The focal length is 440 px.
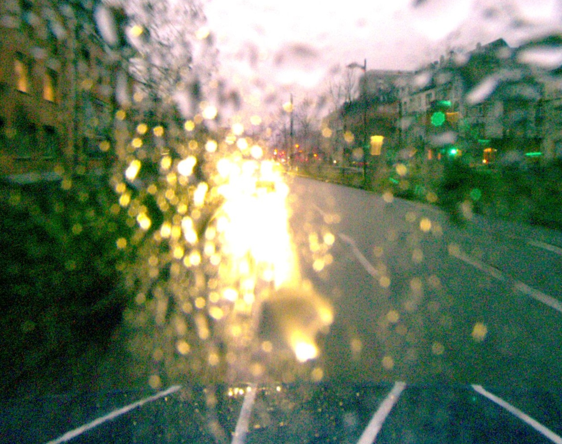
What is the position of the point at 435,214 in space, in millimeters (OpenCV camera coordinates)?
(3837, -236, 11209)

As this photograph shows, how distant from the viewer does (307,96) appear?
132ft

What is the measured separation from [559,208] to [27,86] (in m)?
24.7

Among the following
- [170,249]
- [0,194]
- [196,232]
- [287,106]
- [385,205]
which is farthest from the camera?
[287,106]

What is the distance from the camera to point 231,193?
20.0 metres

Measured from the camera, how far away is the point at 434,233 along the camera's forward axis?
8857mm

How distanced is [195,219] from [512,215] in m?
7.55

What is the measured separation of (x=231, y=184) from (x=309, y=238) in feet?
59.2

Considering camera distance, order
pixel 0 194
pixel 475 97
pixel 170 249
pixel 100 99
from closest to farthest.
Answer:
pixel 170 249, pixel 0 194, pixel 100 99, pixel 475 97

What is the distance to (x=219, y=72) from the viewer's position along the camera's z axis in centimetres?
1403

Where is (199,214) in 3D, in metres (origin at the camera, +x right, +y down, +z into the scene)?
(-2.30, -0.24, 12.19)

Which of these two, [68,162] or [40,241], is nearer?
[40,241]

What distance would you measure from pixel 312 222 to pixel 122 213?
204 inches

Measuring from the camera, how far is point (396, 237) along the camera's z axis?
854 cm

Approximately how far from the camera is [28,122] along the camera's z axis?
2200 centimetres

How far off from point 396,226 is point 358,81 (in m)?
20.6

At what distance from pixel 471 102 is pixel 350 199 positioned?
64.1 m

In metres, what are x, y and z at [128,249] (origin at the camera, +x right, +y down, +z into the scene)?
(-2.54, 0.44, 7.19)

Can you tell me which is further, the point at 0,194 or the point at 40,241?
the point at 0,194

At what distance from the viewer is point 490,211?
11.2 metres

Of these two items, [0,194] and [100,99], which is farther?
[100,99]

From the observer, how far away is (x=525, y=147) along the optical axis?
71.7m

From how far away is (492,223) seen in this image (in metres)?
9.99
